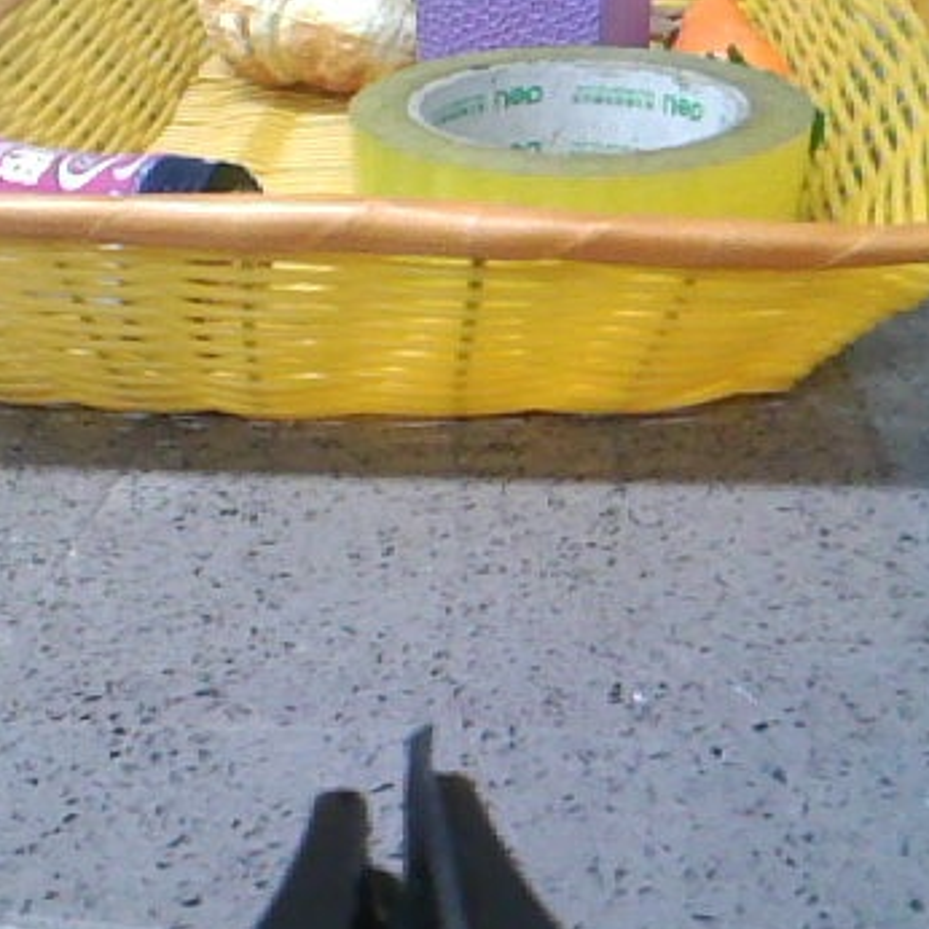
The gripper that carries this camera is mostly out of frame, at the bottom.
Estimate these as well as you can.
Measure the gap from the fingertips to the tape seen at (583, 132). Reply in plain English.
From the fingertips, the distance to the tape seen at (583, 132) comes to 292 mm.

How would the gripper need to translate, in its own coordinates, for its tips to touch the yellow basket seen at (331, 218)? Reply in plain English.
In the tool frame, the yellow basket seen at (331, 218) is offset from the fingertips by 12 mm to the left, 37 mm up and 158 mm forward.

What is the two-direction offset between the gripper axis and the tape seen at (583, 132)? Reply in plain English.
In the gripper frame, pointing the fingers straight at the tape seen at (583, 132) calls for a shift of 53 mm to the right and 44 mm up.

